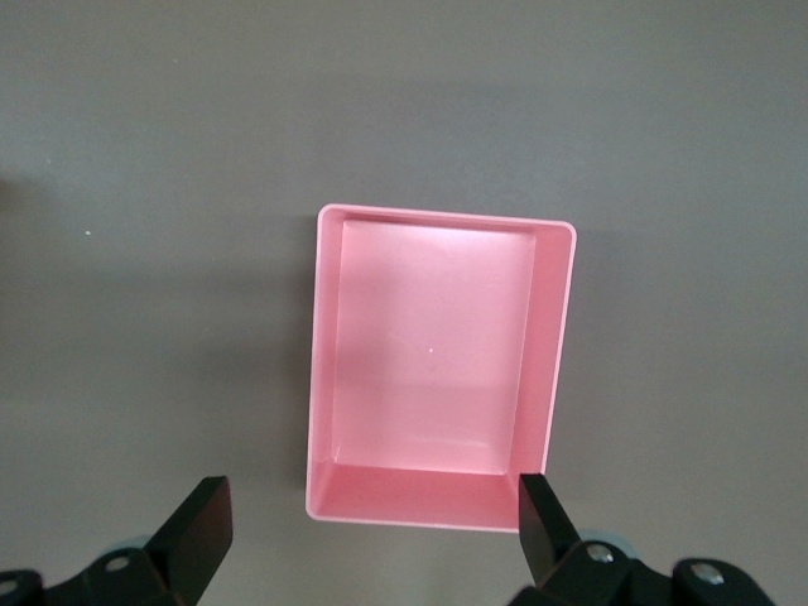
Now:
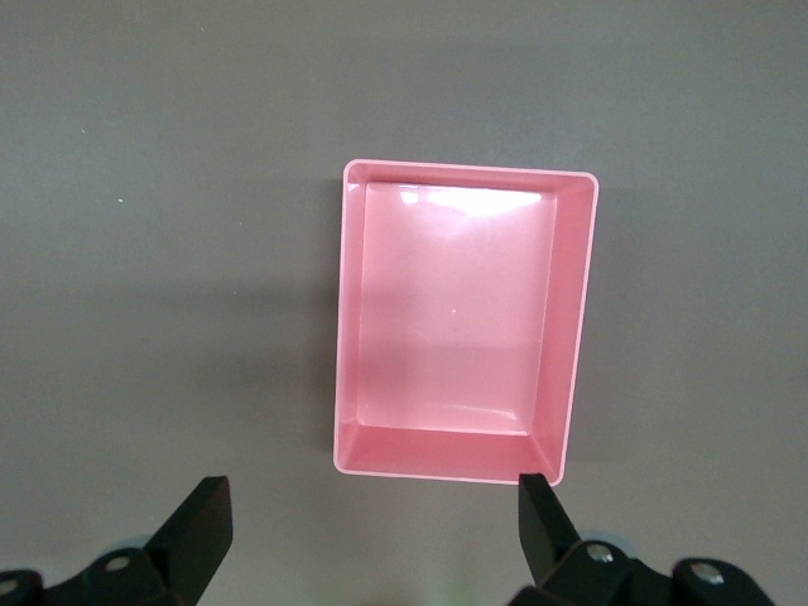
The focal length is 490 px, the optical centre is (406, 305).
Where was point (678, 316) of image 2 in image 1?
[654, 356]
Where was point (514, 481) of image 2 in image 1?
[490, 526]
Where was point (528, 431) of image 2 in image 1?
[504, 470]
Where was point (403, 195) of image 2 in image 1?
[380, 234]
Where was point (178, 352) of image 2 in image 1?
[147, 389]
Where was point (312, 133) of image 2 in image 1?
[288, 169]
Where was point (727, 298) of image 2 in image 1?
[702, 339]
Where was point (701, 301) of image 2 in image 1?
[676, 342]
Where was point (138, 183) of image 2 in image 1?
[106, 216]
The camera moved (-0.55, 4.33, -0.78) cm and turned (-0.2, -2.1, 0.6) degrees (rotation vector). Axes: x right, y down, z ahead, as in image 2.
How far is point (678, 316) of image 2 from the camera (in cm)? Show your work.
Match in image 1: (654, 356)
Lens distortion: small
With the camera's turn undone = (654, 356) rotated by (0.2, 2.1, -0.6) degrees = (677, 353)
Shift in y = 353 − 316 = 37 px
Pixels from centre = 353 − 305 = 48 px
Depth = (focal length × move down − pixels from centre × move ahead) / shift = (490 × 4.33 − 48 × (-0.78)) / 37 = (2121.7 − (-37.44)) / 37 = 2159.14 / 37 = 58.4 cm
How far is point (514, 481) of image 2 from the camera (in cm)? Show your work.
Match in image 1: (490, 526)
Lens distortion: small
With the camera's turn undone = (490, 526) rotated by (0.2, 2.1, -0.6) degrees = (511, 525)
Shift in y = 525 − 481 = 44 px
Pixels from centre = 525 − 305 = 220 px
Depth = (focal length × move down − pixels from centre × move ahead) / shift = (490 × 4.33 − 220 × (-0.78)) / 44 = (2121.7 − (-171.6)) / 44 = 2293.3 / 44 = 52.1 cm
